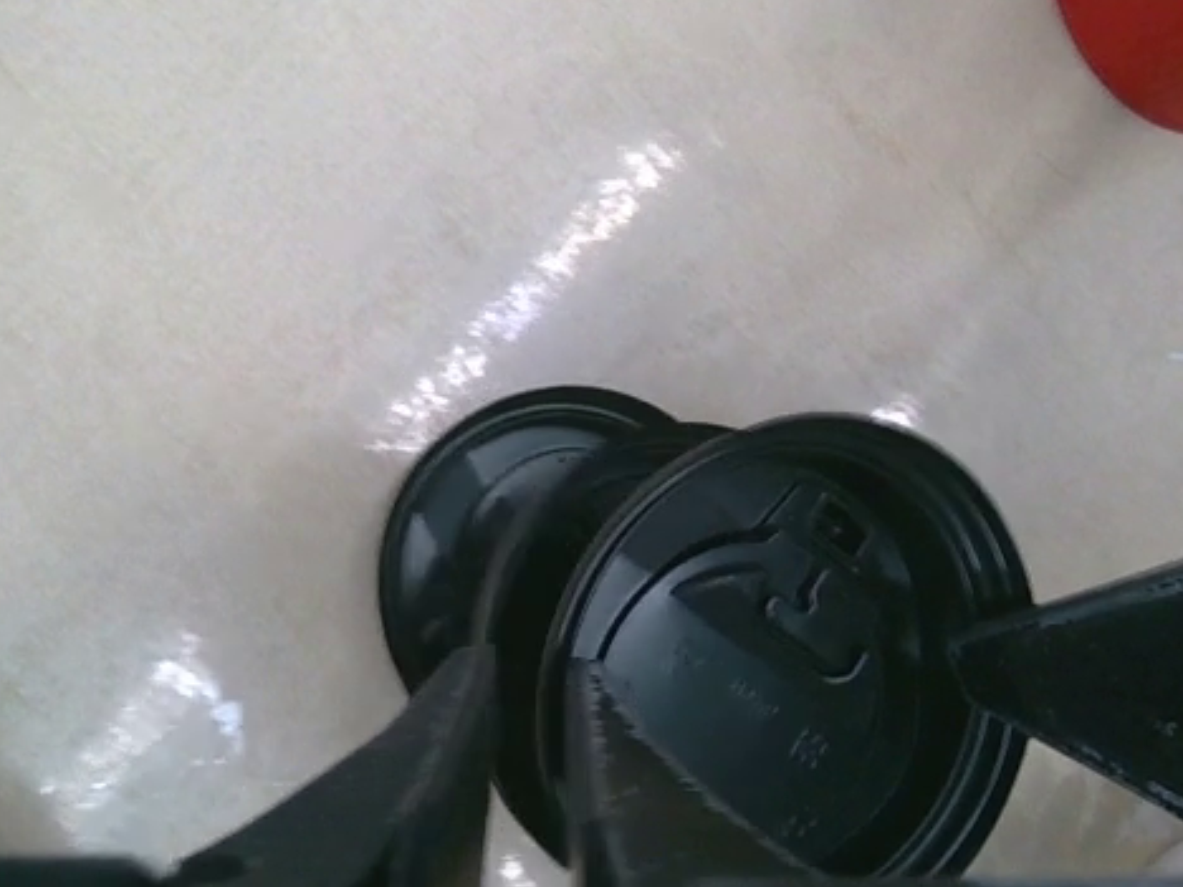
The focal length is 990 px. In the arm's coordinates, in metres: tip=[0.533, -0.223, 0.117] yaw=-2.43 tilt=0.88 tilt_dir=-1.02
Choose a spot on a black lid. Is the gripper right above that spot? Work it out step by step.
Black lid: at (511, 451)
Where the gripper would land: (509, 656)
Offset right in the image ≈ 0.008 m
Offset up in the image ≈ 0.040 m
Image right, in the arm's axes = (cos(yaw), sin(yaw)) = (cos(-2.43), sin(-2.43)) = (-0.757, -0.653)
Image up, in the arm's axes = (-sin(yaw), cos(yaw)) = (0.653, -0.757)
Move = offset right × image right + offset up × image up = 0.008 × (-0.757, -0.653) + 0.040 × (0.653, -0.757) = (0.020, -0.036) m
Goal = tip + move = (0.533, -0.223) + (0.020, -0.036) = (0.553, -0.259) m
Length of the move = √(0.020² + (-0.036)²) = 0.041 m
Lined up (within 0.02 m)? 0.041 ≥ 0.02, so no
